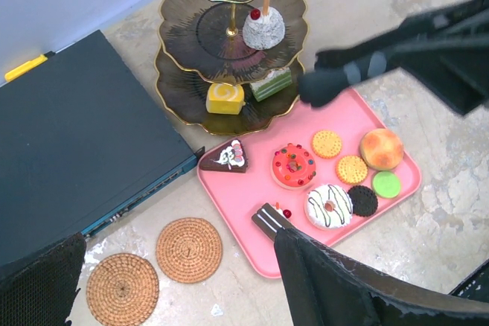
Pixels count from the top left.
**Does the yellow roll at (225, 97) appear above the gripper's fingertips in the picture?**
yes

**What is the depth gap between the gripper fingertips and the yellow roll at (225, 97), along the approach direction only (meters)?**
roughly 0.355m

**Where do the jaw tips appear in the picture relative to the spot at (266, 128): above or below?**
below

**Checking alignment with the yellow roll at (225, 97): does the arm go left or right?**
right

